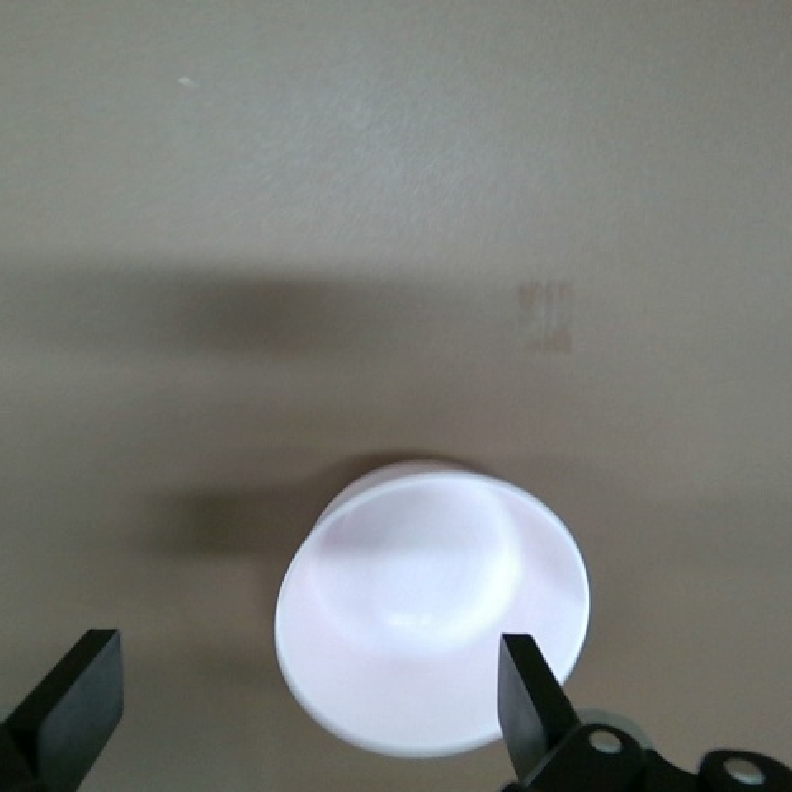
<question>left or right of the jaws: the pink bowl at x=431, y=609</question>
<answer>right</answer>
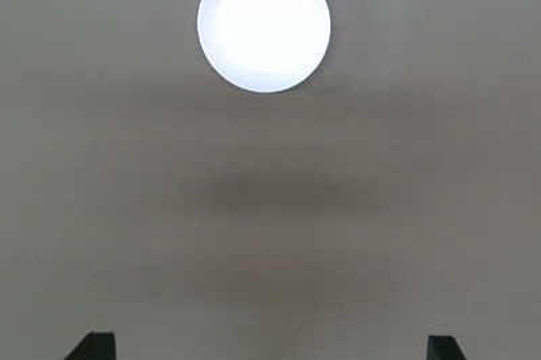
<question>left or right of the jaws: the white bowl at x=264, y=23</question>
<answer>left</answer>
